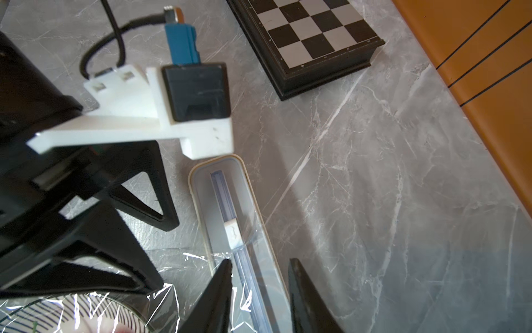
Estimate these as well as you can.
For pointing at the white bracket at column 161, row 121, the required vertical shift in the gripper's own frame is up.
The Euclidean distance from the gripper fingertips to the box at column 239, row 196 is 7.5 cm.
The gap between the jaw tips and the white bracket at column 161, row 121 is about 8.4 cm.
